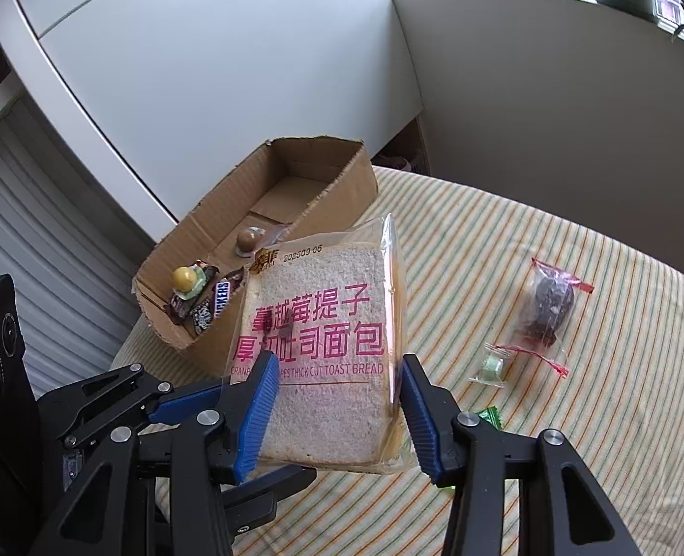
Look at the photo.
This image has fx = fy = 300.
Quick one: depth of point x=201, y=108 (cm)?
32.1 cm

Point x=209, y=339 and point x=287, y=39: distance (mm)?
440 mm

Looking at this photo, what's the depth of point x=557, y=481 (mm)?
46 mm

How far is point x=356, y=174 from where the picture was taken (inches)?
10.7 in

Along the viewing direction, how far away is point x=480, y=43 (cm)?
42.3 cm

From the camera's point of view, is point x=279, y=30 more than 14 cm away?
Yes

